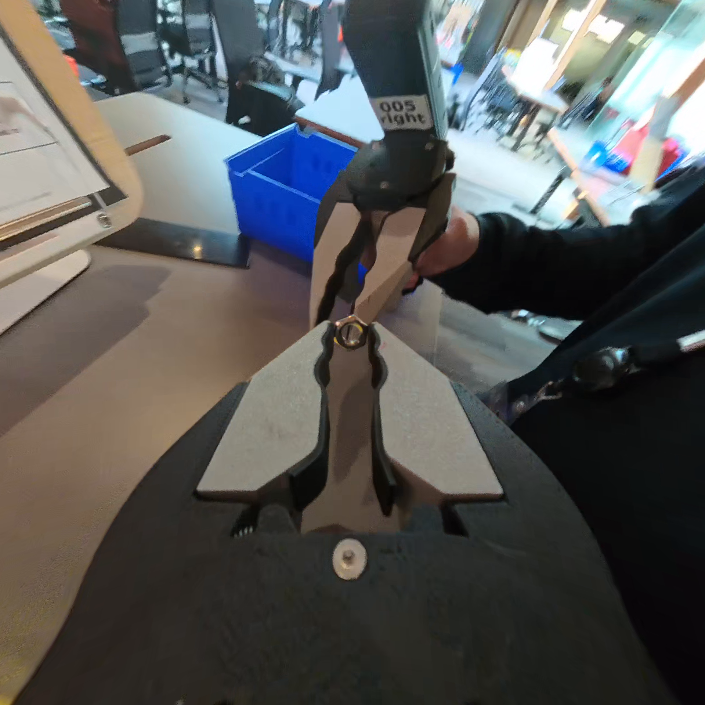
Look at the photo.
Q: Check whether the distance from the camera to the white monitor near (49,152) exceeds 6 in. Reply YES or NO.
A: YES
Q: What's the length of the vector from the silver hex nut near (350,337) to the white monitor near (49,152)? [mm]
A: About 320 mm
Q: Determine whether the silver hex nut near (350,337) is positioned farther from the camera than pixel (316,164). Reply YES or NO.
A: NO
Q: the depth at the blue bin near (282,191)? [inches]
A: About 14.8 in
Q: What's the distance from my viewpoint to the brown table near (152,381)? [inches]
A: About 11.3 in
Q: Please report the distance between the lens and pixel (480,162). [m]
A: About 4.136 m
